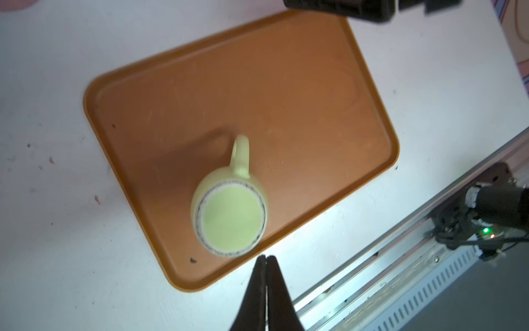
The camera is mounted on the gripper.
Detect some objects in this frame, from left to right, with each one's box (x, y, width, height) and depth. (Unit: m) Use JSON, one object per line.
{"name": "brown tray", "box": [84, 11, 314, 280], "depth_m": 0.278}
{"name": "light green mug", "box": [191, 135, 77, 122], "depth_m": 0.148}

